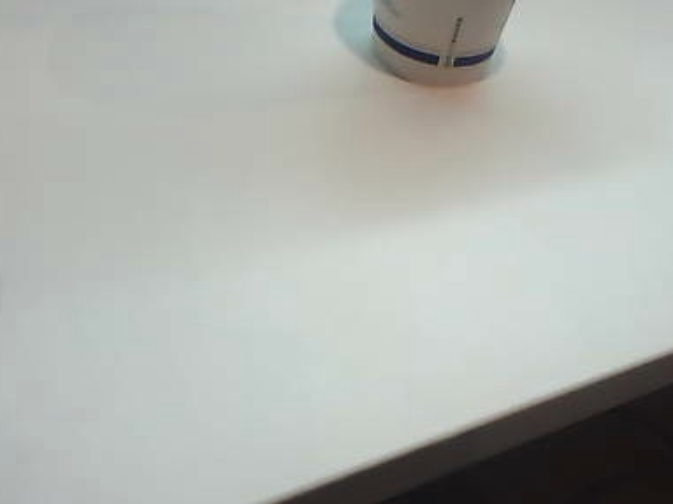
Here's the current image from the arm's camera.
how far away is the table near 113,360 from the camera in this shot 0.219 m
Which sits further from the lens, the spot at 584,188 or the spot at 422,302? the spot at 584,188
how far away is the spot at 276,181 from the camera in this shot 0.277 m
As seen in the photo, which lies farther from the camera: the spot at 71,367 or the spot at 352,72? the spot at 352,72
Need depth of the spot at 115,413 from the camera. 0.208 m
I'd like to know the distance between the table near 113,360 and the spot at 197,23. 0.175 m
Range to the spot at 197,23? 0.342 m
